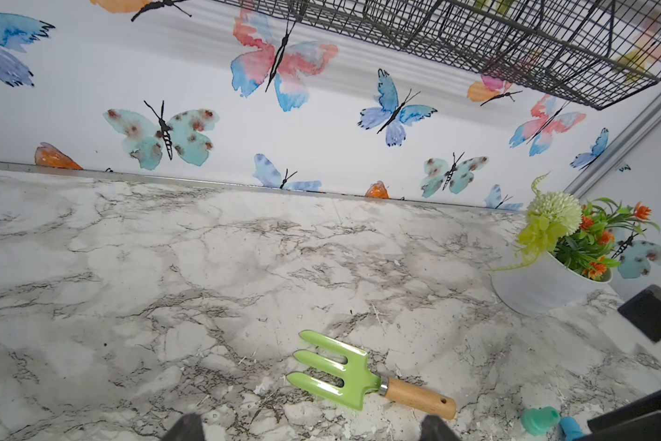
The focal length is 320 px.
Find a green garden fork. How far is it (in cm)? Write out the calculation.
Pixel: (360, 382)
Edge pixels: (293, 354), (454, 417)
Apparent size = √((454 − 293)² + (417 − 354)²) = 173 px
Real size ≈ 19.0 cm
Distance from the camera = focal length × real size / apparent size = 320 × 19.0 / 173 = 35.1 cm
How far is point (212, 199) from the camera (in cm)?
49.2
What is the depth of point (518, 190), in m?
0.747
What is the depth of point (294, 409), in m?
0.332
